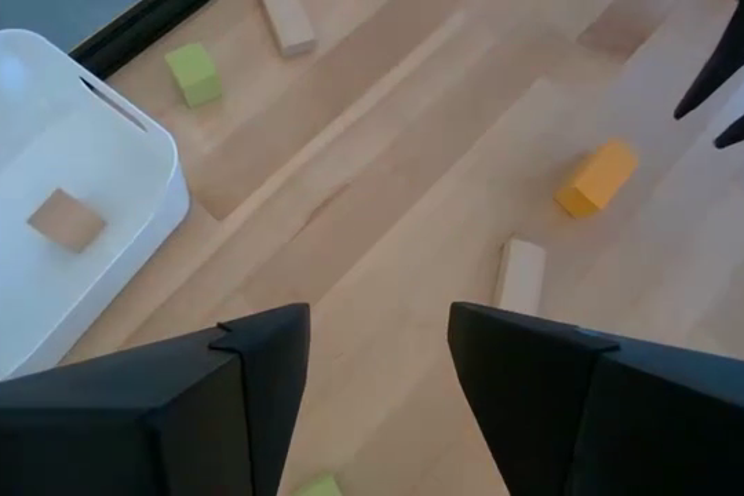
- If the white tray at pixel 8,132 were pushed directly away from the centre of the photo, which way would it move in the image, left or right?
(1) left
(2) right
- 1
- Sharing only one half of the picture, right or left, which half would mostly show the white tray at pixel 8,132?
(1) right
(2) left
- 2
